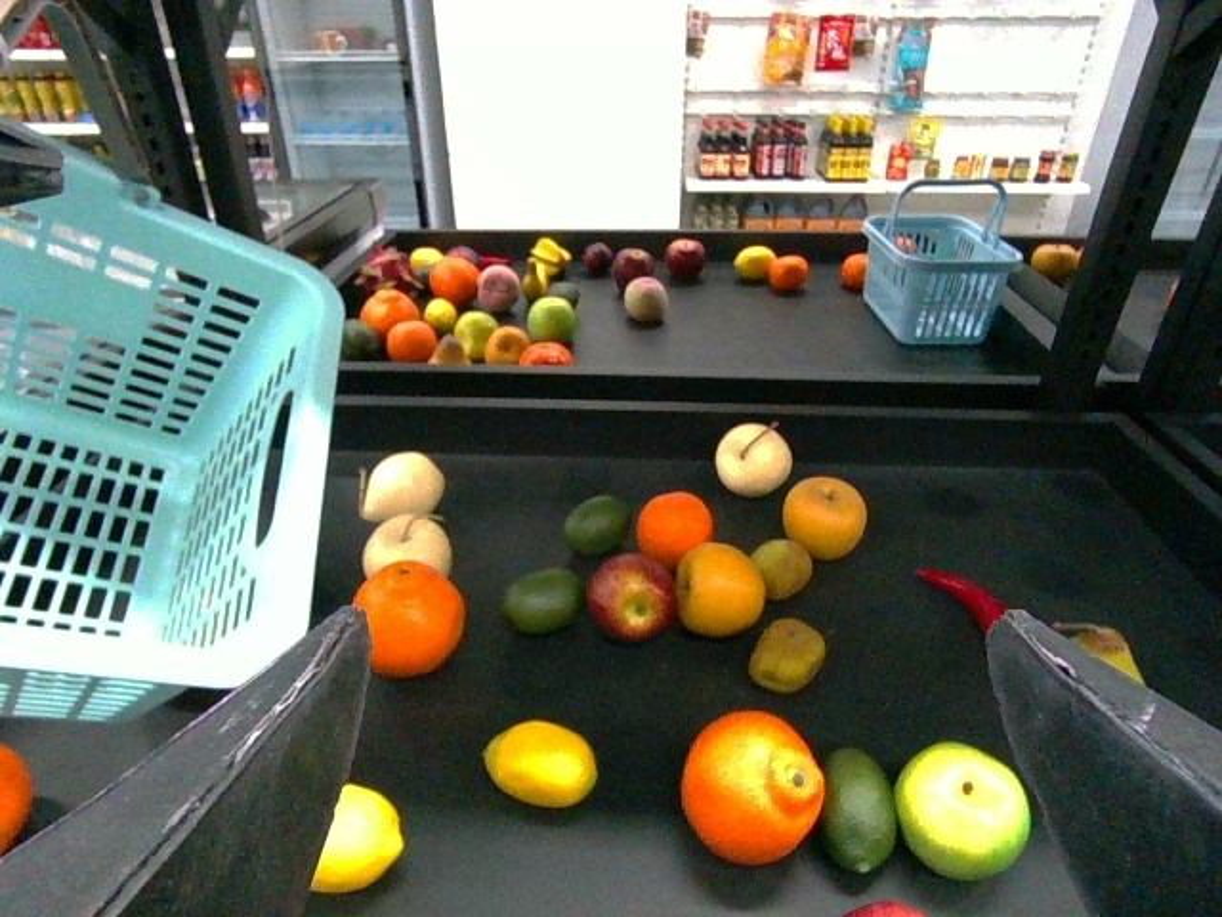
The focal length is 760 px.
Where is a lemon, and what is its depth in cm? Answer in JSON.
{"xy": [541, 763], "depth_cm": 55.9}
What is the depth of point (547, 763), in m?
0.558
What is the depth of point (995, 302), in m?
1.309
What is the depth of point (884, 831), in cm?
51.4
